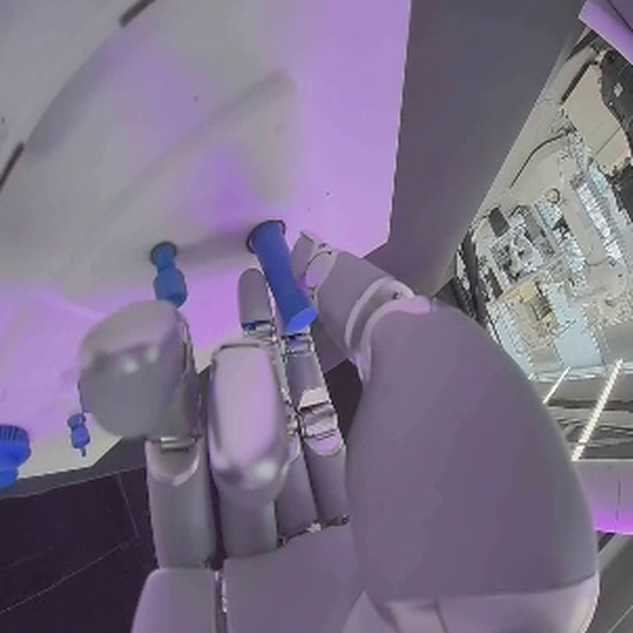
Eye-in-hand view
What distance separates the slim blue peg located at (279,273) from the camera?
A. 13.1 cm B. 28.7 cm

A. 13.1 cm

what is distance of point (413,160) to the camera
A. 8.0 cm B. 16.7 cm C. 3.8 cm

B. 16.7 cm

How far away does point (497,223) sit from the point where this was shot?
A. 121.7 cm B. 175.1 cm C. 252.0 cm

C. 252.0 cm

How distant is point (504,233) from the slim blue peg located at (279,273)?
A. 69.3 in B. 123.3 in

B. 123.3 in

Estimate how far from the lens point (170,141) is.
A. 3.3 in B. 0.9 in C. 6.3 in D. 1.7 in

A. 3.3 in

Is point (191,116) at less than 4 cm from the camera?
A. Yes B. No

B. No

